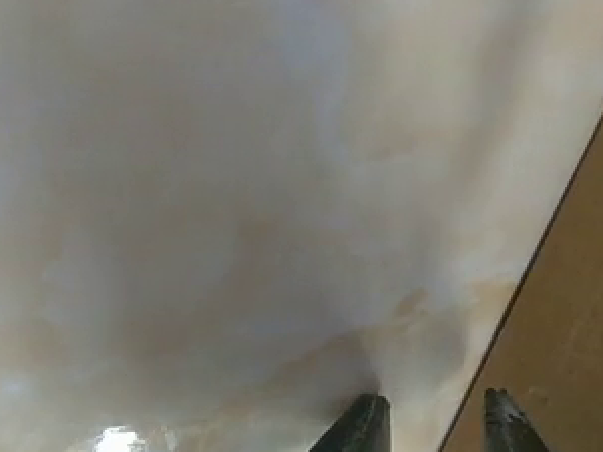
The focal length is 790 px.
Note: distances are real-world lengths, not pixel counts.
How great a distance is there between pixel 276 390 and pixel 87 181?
0.167 ft

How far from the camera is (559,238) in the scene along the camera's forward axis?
0.468 ft

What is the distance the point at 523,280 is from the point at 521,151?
0.030 metres

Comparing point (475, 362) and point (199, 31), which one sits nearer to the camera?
point (199, 31)

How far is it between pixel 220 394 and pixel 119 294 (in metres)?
0.027

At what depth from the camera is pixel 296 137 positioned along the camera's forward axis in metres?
0.110

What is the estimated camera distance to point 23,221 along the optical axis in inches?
3.89

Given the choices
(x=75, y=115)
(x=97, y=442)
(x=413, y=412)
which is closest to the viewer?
(x=75, y=115)

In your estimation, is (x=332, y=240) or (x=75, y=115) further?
(x=332, y=240)

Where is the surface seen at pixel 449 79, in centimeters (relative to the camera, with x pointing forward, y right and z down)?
(11.7, 2.2, -2.2)

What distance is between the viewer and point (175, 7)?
3.72 inches

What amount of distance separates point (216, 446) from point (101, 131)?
0.060 metres

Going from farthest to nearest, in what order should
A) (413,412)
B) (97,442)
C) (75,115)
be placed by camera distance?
(413,412)
(97,442)
(75,115)

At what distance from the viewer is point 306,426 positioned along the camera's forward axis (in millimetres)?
142

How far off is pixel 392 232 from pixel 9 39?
2.45 inches

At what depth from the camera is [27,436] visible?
0.114 m

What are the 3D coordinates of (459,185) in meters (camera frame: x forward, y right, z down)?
(0.129, 0.026, -0.007)

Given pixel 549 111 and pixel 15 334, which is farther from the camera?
pixel 549 111

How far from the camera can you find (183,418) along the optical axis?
0.126 metres

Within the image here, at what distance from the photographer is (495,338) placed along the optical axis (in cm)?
15.6

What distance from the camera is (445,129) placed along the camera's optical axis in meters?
0.122

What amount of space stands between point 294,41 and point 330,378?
0.201ft

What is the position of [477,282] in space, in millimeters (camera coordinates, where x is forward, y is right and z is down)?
(144, 33, 10)
